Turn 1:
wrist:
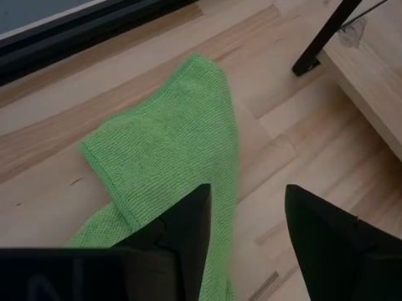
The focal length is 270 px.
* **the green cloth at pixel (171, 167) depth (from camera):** 18.5 cm.
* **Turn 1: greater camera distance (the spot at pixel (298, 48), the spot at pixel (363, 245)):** The spot at pixel (298, 48).
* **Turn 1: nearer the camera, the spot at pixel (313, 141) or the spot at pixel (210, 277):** The spot at pixel (210, 277).
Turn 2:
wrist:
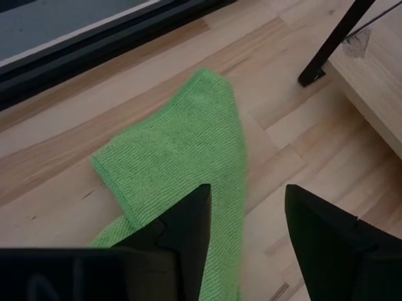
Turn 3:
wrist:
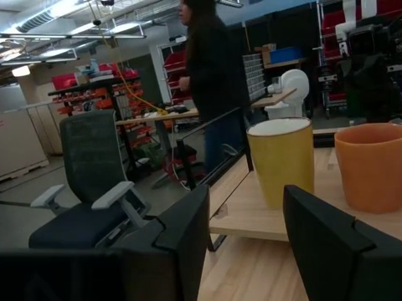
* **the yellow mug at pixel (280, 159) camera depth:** 34.8 cm.
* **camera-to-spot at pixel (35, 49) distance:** 520.7 cm.
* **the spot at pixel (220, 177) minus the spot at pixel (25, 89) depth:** -460.6 cm.
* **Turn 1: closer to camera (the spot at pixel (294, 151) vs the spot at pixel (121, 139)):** The spot at pixel (121, 139).
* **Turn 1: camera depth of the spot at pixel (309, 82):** 26.2 cm.
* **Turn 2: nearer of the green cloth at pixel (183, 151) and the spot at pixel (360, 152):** The green cloth at pixel (183, 151).
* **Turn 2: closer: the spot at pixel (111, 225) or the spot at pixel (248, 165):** The spot at pixel (111, 225).
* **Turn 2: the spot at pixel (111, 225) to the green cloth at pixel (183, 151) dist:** 7.0 cm.
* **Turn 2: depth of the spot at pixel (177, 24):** 26.6 cm.
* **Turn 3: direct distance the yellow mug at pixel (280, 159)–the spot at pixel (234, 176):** 23.7 cm.
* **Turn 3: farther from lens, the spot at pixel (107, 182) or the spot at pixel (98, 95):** The spot at pixel (98, 95).
